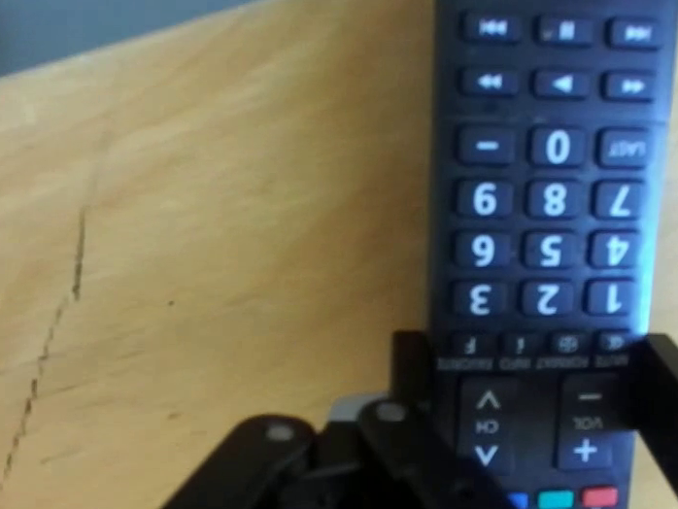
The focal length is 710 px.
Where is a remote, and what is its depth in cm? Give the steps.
Location: (555, 14)
Edge pixels: (431, 236), (654, 244)
Span in pixels = sqrt((654 - 431)^2 + (244 - 236)^2) = 223 px
Physical span: about 4.7 cm
Distance = focal length * physical span / span in pixels = 710 * 4.7 / 223 = 15.0 cm
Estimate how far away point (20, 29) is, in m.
0.384
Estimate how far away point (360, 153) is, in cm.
17.2
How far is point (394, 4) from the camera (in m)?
0.164
